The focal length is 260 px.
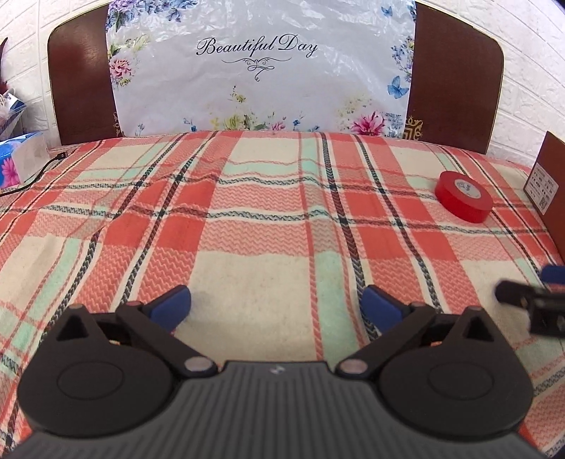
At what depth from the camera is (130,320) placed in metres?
0.077

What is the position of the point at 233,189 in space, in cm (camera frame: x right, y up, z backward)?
(-3.6, 3.2, -22.3)

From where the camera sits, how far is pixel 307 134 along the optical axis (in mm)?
339

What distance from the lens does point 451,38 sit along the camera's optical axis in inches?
10.36

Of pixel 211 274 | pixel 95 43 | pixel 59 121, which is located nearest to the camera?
pixel 211 274

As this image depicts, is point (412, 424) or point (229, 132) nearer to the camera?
point (412, 424)

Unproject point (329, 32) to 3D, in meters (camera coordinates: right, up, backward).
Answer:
(0.075, 0.268, -0.286)

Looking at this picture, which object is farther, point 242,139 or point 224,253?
point 242,139

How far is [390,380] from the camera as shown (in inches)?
2.00

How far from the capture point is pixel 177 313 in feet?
0.379

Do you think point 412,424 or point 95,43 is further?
point 95,43

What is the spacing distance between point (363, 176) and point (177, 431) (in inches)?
10.07

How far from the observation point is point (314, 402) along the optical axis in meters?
0.048

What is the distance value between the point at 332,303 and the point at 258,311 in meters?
0.041

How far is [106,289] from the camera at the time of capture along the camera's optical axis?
0.140 metres

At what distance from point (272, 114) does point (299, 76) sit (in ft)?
0.234

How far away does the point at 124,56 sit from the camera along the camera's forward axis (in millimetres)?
291

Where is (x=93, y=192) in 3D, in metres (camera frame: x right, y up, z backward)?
(-0.186, 0.036, -0.223)

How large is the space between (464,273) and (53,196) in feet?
1.311

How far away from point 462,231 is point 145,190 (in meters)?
0.293

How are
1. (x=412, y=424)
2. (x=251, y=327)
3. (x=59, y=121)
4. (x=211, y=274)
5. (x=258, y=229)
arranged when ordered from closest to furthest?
1. (x=412, y=424)
2. (x=251, y=327)
3. (x=211, y=274)
4. (x=258, y=229)
5. (x=59, y=121)

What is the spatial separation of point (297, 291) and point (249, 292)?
0.027m

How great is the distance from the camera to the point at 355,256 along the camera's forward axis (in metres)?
0.167
